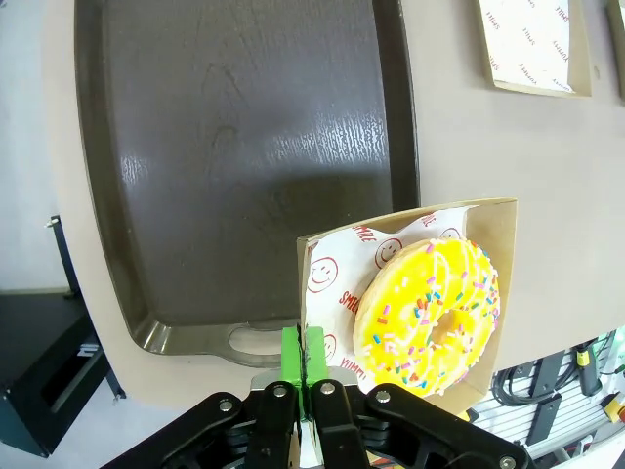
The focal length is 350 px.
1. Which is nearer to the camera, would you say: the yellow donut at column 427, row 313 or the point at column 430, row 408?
The point at column 430, row 408.
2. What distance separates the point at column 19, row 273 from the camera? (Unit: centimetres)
118.3 centimetres.
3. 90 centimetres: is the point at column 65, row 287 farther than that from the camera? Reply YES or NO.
YES.
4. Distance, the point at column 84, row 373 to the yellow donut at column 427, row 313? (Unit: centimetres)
119.6 centimetres.
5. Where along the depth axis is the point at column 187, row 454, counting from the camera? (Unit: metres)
0.081 metres.
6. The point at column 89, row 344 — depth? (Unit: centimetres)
107.7 centimetres.
